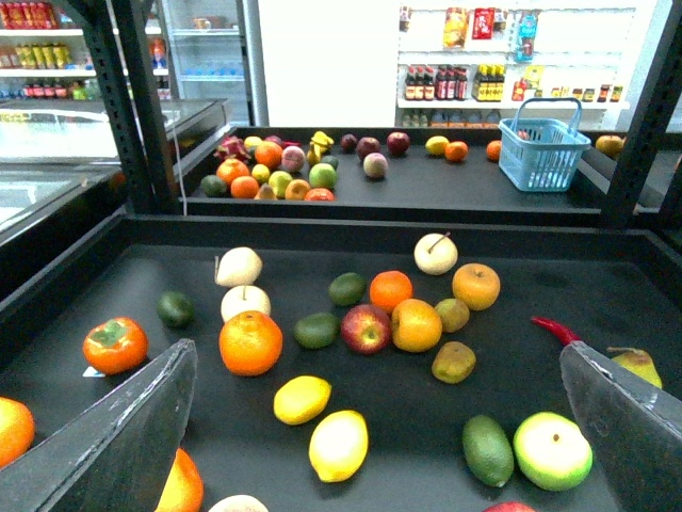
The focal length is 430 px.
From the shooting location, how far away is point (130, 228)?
1.023 meters

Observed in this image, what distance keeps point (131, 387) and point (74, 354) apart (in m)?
0.753

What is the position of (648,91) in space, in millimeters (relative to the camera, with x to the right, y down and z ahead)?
(635, -351, 868)

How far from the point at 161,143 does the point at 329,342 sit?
2.042 feet

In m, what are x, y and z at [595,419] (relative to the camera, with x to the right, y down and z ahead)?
(0.054, 0.034, 0.090)

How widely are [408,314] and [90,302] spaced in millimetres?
622

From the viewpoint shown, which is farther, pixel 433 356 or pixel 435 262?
pixel 435 262

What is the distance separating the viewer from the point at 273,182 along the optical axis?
138.2 centimetres

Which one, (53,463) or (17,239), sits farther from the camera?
(17,239)

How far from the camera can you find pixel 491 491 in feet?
1.642

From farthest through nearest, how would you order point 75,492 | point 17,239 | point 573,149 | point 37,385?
point 573,149 > point 17,239 > point 37,385 > point 75,492

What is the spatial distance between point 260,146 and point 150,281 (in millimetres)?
968

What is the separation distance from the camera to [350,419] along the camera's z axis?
529mm

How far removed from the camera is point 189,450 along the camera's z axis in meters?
0.550

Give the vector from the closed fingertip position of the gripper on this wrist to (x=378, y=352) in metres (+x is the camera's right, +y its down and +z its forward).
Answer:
(0.054, 0.128, 0.601)

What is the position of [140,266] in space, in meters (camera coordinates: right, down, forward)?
(-0.454, 0.011, 0.954)

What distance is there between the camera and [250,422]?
1.925 ft

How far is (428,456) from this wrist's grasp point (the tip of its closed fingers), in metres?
0.508

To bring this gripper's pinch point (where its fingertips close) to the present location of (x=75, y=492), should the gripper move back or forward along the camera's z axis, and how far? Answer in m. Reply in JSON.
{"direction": "back", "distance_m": 0.039}

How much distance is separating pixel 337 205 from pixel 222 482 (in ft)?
2.565

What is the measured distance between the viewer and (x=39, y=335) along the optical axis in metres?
0.745

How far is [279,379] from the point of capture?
655 millimetres

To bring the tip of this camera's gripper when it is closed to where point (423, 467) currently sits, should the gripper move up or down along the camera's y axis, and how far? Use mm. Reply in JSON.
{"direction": "down", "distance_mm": 236}

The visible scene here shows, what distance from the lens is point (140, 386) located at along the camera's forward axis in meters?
0.082

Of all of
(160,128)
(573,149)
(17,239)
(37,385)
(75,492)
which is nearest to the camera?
(75,492)

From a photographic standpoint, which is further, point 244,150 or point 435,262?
point 244,150

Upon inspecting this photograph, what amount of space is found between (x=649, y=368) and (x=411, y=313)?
0.343 m
